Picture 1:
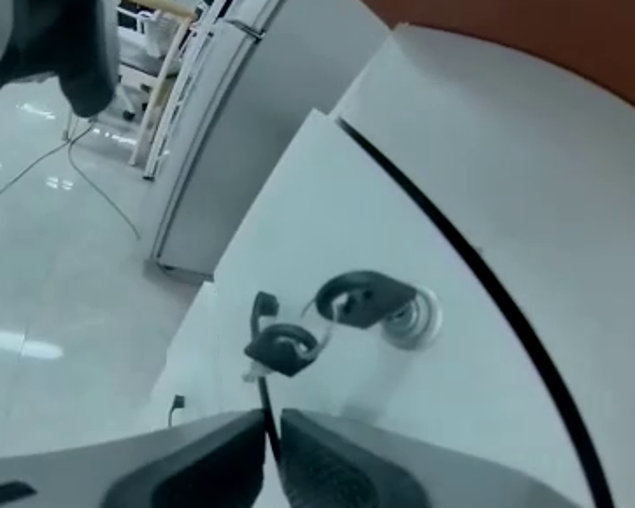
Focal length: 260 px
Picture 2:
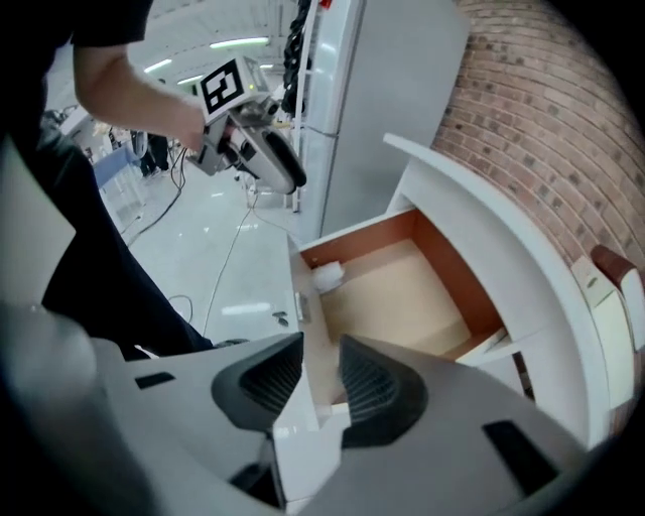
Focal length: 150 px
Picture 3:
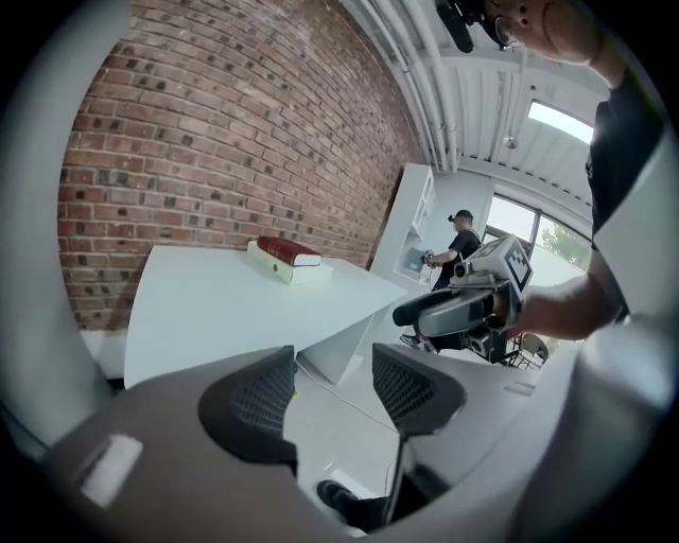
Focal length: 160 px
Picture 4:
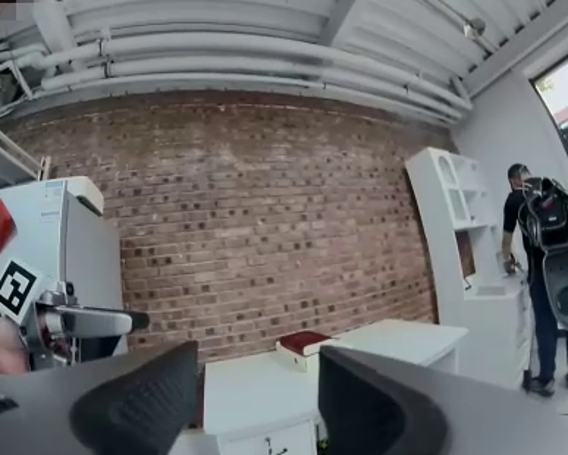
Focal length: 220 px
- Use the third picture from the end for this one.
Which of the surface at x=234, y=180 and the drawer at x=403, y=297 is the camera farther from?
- the surface at x=234, y=180
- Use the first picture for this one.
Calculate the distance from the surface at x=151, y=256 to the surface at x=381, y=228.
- 783 mm
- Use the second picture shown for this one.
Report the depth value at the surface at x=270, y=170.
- 166 mm
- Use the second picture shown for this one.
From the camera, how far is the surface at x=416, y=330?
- 259 mm
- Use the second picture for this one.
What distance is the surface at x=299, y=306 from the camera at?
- 202 mm
